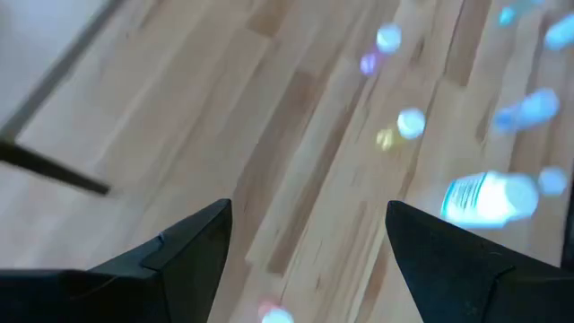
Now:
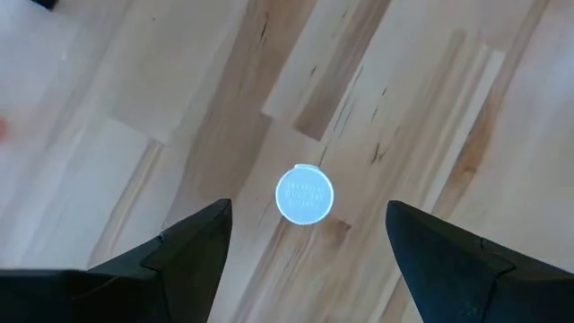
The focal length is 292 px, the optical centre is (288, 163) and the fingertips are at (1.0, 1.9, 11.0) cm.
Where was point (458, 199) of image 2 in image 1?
[372, 307]
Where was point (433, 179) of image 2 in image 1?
[355, 295]
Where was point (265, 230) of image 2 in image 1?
out of view
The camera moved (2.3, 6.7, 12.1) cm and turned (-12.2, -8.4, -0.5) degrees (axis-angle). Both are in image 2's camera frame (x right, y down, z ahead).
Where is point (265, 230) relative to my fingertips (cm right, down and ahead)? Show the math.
In image 1: out of view, so can't triangulate
Depth: about 19.2 cm
Right of the camera = (x - centre x) * depth / focal length = (265 - 288) * 19.2 / 292 = -1.5 cm
Down from the camera = (y - centre y) * depth / focal length = (230 - 163) * 19.2 / 292 = 4.4 cm
From the fingertips = (right, down, depth) - fingertips = (-1.5, 4.4, 19.2) - (1.0, 1.9, 11.0) = (-2.5, 2.5, 8.2) cm
Would the fingertips close on that exact spot? no
